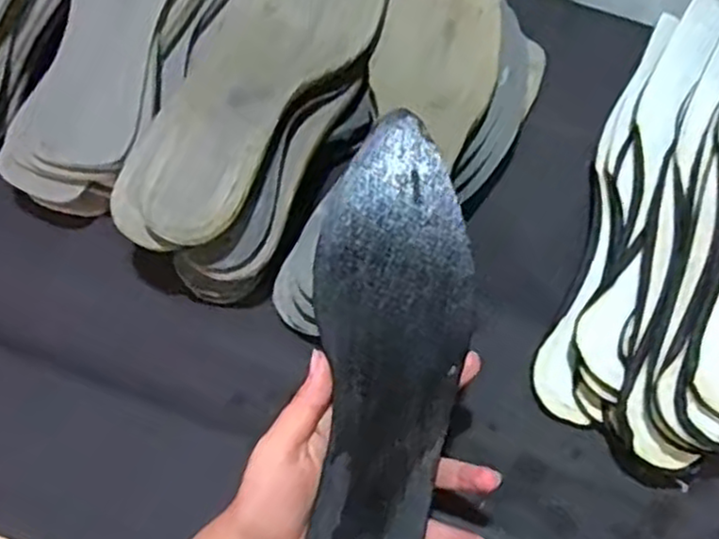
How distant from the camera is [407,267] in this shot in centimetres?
36.1

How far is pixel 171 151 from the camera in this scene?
0.415 meters

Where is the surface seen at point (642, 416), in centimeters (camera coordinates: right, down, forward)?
(15.4, 8.2, 38.1)

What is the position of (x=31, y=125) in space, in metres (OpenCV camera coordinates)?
(-0.190, -0.078, 0.453)

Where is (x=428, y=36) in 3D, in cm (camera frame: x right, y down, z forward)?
(4.6, -14.2, 49.7)

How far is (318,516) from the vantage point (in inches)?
13.91

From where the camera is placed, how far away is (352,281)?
1.188 ft

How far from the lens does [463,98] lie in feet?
1.573

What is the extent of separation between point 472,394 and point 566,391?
0.186 ft

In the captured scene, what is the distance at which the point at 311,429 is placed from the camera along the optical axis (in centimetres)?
35.1

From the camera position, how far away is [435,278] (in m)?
0.359

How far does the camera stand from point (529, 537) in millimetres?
399

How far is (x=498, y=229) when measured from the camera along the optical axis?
19.49 inches
